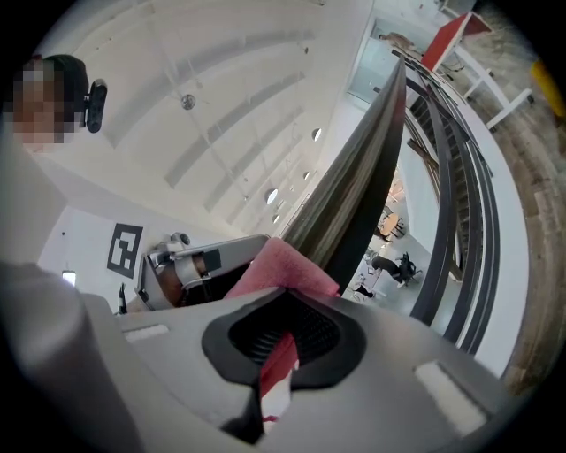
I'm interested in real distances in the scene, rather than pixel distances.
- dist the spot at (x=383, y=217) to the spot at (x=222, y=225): 5.8m
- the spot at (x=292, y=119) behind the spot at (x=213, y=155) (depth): 1.3m
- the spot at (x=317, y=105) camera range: 3.8m
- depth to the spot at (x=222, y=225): 4.1m
